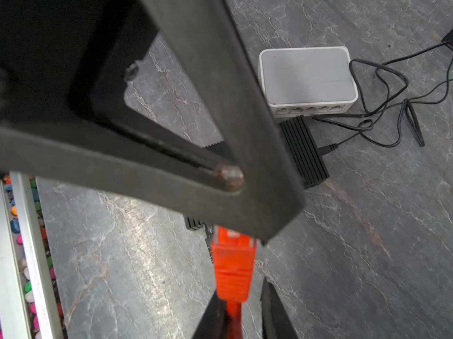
Where the orange Ethernet plug @ (233, 268) is the reference, is the black ribbed switch @ (303, 150) right or left of it in the photo?
Right.
Answer farther or closer: relative to the camera, which way must the black ribbed switch @ (303, 150) move to reach the orange Ethernet plug @ (233, 268)?
Closer.
In the image, which vertical direction moves the gripper away from the black ribbed switch @ (303, 150)?
Down.
Considering only the image's vertical axis, to reach the orange Ethernet plug @ (233, 268), which way does the black ribbed switch @ (303, 150) need to move?
Down.
